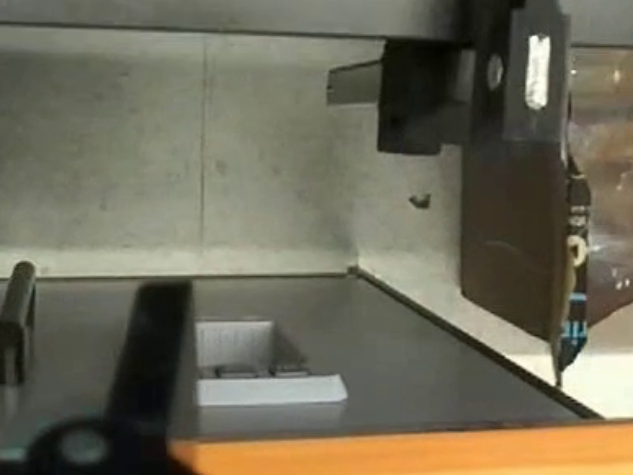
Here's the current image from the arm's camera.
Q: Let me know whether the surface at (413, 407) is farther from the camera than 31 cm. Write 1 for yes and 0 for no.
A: 1
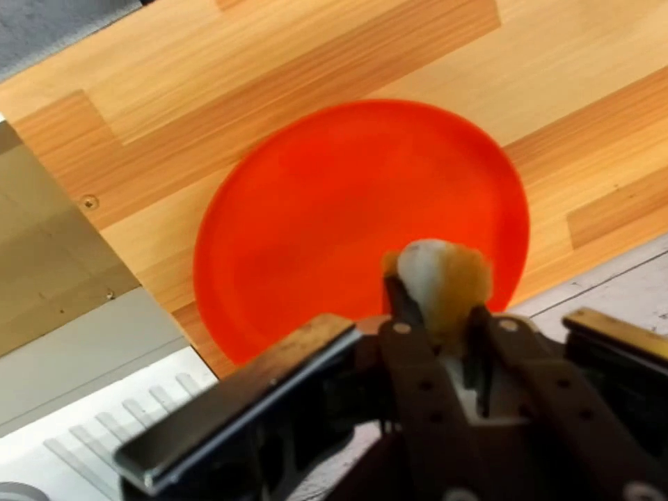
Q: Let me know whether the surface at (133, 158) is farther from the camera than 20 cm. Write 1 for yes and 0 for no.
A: 1
